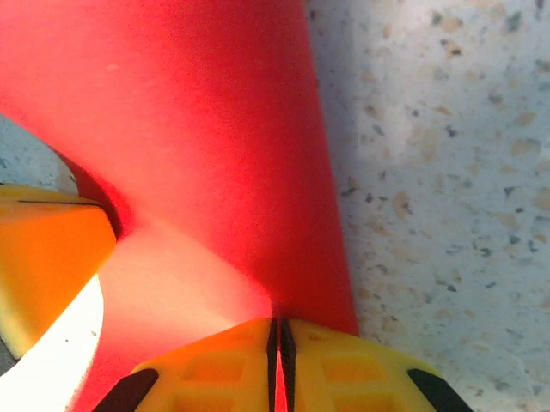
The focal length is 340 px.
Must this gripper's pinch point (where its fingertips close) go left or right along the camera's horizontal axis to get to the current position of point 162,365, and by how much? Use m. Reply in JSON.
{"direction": "left", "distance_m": 0.023}

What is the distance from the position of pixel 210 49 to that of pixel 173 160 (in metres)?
0.03

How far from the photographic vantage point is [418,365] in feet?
0.21

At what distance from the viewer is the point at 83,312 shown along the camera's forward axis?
13.5 cm

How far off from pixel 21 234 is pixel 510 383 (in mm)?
114

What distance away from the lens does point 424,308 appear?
0.242ft

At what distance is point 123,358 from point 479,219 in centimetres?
13.6

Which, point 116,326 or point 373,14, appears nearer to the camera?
point 373,14

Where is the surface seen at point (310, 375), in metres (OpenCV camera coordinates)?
(0.006, 0.030, 0.061)

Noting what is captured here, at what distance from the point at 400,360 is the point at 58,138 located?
0.372ft

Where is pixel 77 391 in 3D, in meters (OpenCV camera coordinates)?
(-0.096, 0.089, 0.162)

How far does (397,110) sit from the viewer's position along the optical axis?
0.207 feet

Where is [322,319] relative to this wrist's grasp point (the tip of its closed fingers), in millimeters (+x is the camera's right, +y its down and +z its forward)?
(10, -7, -9)

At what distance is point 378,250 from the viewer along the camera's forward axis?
7.4 centimetres

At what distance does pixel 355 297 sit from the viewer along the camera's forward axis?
8.0cm

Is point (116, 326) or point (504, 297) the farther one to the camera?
point (116, 326)

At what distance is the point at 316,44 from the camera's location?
0.07 meters

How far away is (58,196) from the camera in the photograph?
0.343 feet

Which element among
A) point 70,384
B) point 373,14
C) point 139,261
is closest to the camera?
point 373,14

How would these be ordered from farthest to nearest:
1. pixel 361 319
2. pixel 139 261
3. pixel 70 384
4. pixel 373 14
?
pixel 70 384 > pixel 139 261 > pixel 361 319 > pixel 373 14

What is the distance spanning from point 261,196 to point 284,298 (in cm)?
2.8

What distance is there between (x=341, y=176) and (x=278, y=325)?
0.04 m

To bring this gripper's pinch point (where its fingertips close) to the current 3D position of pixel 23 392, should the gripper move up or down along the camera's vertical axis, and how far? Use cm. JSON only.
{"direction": "down", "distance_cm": 7.0}

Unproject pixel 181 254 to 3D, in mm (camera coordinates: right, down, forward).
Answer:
(-28, 13, 99)

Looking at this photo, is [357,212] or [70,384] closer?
[357,212]

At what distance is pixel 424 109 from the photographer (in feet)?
0.20

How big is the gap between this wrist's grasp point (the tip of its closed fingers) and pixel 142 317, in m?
0.06
